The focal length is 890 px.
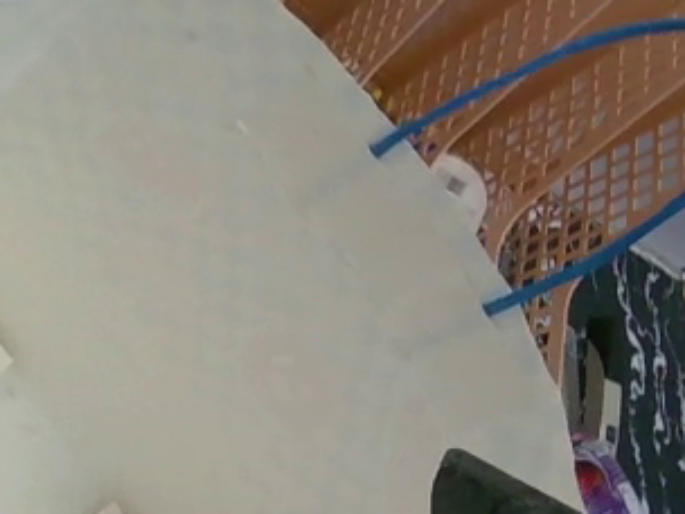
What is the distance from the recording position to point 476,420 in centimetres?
34.3

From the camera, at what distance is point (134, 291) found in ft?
1.369

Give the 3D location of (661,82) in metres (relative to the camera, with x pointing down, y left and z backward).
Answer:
(-0.117, -0.214, -0.668)

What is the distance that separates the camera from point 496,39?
705mm

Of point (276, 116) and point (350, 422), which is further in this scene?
point (350, 422)

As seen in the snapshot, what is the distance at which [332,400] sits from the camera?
38.8 centimetres

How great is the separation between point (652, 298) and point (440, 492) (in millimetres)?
926

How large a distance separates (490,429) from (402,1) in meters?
0.410

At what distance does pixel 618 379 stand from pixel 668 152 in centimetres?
19.9

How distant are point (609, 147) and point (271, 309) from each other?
49.8 centimetres

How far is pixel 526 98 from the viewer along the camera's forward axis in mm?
778

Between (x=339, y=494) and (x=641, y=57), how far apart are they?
45.0cm

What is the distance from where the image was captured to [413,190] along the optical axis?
1.085 feet

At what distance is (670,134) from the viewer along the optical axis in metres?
0.758

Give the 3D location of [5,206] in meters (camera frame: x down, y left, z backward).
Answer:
(-0.025, 0.160, -0.407)

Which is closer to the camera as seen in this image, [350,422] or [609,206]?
[350,422]

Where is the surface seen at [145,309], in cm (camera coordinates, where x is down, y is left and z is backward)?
(2.5, 9.5, -42.1)

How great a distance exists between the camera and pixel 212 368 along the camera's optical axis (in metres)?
0.417

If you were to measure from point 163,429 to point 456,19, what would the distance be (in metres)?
0.436

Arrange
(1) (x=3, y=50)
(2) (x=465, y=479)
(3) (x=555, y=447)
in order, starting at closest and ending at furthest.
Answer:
1. (2) (x=465, y=479)
2. (1) (x=3, y=50)
3. (3) (x=555, y=447)

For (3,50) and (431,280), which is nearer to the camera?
(3,50)

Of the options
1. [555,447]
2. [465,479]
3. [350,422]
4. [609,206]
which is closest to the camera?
[465,479]

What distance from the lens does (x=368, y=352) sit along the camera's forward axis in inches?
14.60
